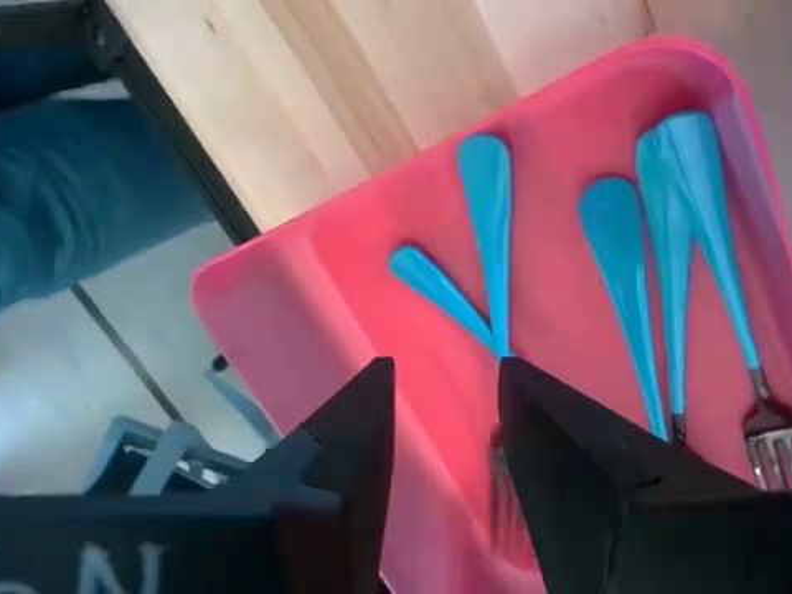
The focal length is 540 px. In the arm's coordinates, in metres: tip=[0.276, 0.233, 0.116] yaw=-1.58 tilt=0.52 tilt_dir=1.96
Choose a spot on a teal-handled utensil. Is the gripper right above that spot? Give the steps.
Teal-handled utensil: at (611, 213)
Going straight down, the gripper lands at: (583, 205)
Gap right in the image ≈ 0.009 m
Gap up in the image ≈ -0.001 m
Image right, in the arm's axes = (cos(yaw), sin(yaw)) = (cos(-1.58), sin(-1.58)) = (-0.009, -1.000)
Image up, in the arm's axes = (-sin(yaw), cos(yaw)) = (1.000, -0.009)
Move = gap right × image right + gap up × image up = 0.009 × (-0.009, -1.000) + (-0.001) × (1.000, -0.009) = (-0.001, -0.009) m
New position = tip + move = (0.276, 0.233) + (-0.001, -0.009) = (0.275, 0.224) m
Length of the move = √((-0.001)² + (-0.009)²) = 0.009 m
Lined up (within 0.02 m)? 0.009 < 0.02, so yes
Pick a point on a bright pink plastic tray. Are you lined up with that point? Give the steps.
Bright pink plastic tray: at (306, 311)
Going straight down, the gripper lands at: (583, 205)
Gap right in the image ≈ -0.116 m
Gap up in the image ≈ -0.069 m
Image right, in the arm's axes = (cos(yaw), sin(yaw)) = (cos(-1.58), sin(-1.58)) = (-0.009, -1.000)
Image up, in the arm's axes = (-sin(yaw), cos(yaw)) = (1.000, -0.009)
Move = gap right × image right + gap up × image up = -0.116 × (-0.009, -1.000) + (-0.069) × (1.000, -0.009) = (-0.068, 0.117) m
New position = tip + move = (0.276, 0.233) + (-0.068, 0.117) = (0.208, 0.350) m
Length of the move = √((-0.068)² + 0.117²) = 0.135 m
Lined up (within 0.02 m)? 0.135 ≥ 0.02, so no
